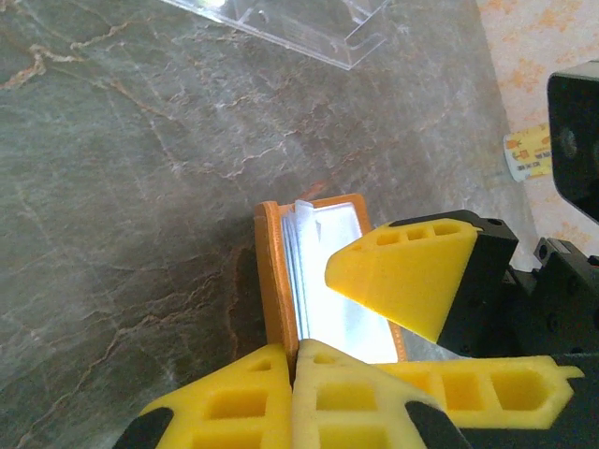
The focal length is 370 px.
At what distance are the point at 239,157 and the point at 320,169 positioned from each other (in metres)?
0.057

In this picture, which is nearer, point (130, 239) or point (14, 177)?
point (14, 177)

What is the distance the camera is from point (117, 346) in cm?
11.3

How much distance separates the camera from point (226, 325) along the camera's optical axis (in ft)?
0.469

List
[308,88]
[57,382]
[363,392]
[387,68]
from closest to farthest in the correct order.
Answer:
[363,392] → [57,382] → [308,88] → [387,68]

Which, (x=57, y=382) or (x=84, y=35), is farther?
(x=84, y=35)

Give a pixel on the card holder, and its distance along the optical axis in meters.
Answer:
(273, 282), 0.098 meters

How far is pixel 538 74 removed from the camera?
23.70 inches

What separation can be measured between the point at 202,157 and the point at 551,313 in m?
0.141

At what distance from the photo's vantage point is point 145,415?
0.060 m

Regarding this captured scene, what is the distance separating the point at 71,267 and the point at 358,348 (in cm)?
13.5

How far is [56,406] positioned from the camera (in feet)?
0.327

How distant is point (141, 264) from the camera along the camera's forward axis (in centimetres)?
12.4

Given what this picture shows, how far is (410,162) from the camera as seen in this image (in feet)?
0.960

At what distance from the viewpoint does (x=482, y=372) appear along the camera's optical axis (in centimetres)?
8.7

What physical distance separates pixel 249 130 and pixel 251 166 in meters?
0.018

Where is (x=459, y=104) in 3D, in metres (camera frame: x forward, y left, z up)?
(0.417, -0.187, 0.138)

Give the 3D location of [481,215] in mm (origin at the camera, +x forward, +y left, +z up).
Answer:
(400, -204, 11)
